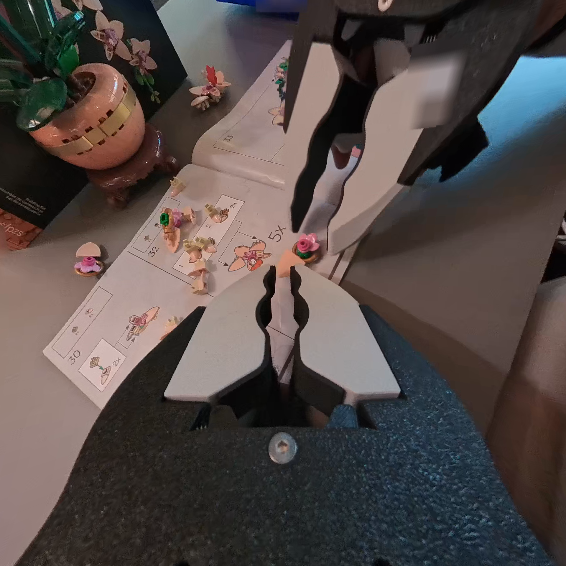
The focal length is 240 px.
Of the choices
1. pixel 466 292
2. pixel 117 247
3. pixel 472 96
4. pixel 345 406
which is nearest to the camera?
pixel 345 406

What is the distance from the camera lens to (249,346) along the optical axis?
0.078 metres

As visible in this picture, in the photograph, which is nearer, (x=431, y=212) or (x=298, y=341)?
(x=298, y=341)

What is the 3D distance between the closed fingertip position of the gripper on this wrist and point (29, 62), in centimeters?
21.3

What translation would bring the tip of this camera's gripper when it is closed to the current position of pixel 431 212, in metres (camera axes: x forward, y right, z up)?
(0.014, 0.099, 0.038)

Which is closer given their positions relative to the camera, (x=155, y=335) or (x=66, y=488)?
(x=66, y=488)

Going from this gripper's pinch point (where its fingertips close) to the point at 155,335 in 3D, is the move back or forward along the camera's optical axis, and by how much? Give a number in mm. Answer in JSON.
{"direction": "forward", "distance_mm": 23}

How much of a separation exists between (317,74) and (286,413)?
0.577 feet

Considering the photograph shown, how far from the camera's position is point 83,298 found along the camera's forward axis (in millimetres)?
194

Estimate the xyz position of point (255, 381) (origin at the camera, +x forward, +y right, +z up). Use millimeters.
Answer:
(69, -8, -29)

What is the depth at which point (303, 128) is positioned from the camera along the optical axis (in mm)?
128

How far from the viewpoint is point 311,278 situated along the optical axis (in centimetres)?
11.2

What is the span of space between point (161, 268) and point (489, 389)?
0.722 ft

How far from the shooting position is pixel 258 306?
9.5 centimetres

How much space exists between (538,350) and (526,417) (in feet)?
0.111

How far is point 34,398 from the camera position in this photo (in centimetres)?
16.9

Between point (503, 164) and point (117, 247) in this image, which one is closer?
point (503, 164)

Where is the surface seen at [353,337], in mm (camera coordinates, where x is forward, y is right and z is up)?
(80, 24, -18)

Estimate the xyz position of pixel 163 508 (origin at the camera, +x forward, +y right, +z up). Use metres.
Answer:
(0.042, -0.021, -0.040)

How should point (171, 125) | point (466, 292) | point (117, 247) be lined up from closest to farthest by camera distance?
point (466, 292) → point (117, 247) → point (171, 125)

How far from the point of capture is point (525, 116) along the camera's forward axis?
170 millimetres

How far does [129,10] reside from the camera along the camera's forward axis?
8.56 inches

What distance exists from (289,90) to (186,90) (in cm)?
22.3

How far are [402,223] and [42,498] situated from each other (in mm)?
282

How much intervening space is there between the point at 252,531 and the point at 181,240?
7.49 inches

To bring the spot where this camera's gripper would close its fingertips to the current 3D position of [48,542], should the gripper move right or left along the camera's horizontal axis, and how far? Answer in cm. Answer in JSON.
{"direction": "left", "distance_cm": 4.1}

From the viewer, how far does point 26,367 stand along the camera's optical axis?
7.09 inches
